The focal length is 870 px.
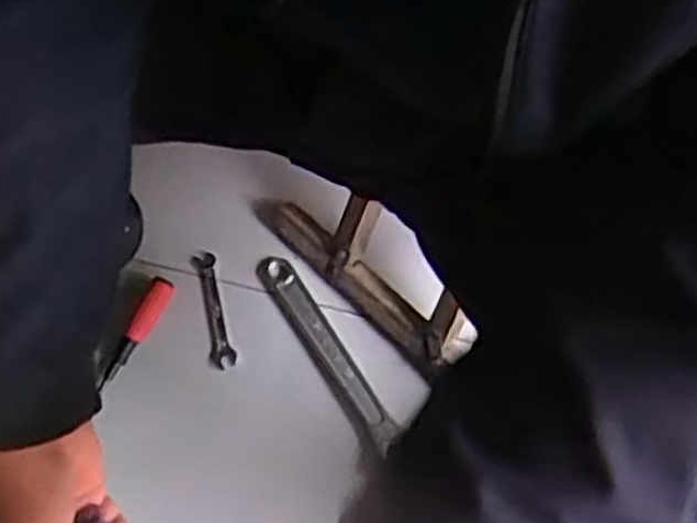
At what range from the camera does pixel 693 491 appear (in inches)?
12.01

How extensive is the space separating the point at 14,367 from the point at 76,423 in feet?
0.204

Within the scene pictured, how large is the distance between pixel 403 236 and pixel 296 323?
0.442 feet

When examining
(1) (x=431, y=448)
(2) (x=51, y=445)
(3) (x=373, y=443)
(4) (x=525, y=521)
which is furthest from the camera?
(3) (x=373, y=443)

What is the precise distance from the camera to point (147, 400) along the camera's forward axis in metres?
0.850

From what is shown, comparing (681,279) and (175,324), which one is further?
(175,324)

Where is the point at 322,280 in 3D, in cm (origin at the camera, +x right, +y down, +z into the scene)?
(-2.6, 1.9, 88.0)

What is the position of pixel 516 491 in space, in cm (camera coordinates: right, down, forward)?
(5.8, 7.9, 29.7)

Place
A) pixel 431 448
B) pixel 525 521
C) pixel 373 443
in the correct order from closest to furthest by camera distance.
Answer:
pixel 525 521, pixel 431 448, pixel 373 443

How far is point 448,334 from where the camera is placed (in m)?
0.826

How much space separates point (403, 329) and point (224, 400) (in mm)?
188

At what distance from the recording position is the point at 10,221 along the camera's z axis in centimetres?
42.1

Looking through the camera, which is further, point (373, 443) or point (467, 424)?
point (373, 443)

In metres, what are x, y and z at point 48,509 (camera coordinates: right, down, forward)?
(-0.158, 0.131, 0.465)

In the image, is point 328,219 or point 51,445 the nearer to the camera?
point 51,445

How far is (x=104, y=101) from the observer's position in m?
0.418

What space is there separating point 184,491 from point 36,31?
0.530 metres

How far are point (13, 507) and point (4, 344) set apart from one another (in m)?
0.092

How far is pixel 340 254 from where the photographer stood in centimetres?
85.9

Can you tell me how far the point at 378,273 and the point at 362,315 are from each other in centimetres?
4.6

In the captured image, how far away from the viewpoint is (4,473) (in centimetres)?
45.7

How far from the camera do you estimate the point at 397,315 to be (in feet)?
2.770

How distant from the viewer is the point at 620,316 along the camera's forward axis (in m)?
0.306
